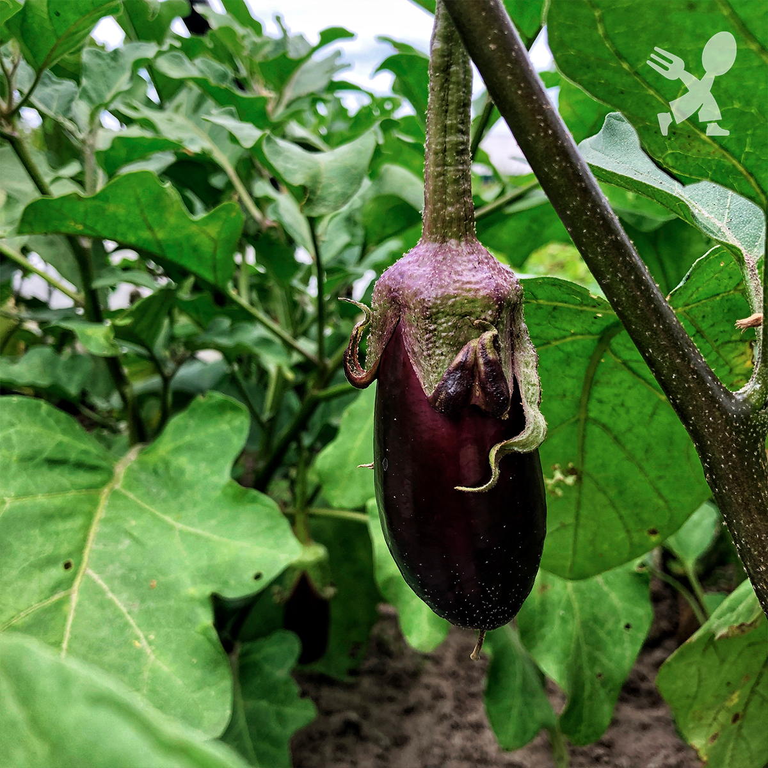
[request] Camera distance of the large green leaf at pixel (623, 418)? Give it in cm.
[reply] roughly 41 cm
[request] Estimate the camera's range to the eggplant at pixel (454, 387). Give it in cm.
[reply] roughly 28 cm
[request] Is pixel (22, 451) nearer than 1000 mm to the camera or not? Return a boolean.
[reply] true
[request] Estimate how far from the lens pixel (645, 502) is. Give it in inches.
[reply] roughly 17 in
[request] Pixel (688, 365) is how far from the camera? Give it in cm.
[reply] roughly 27 cm
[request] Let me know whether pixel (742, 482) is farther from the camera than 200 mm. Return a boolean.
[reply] true
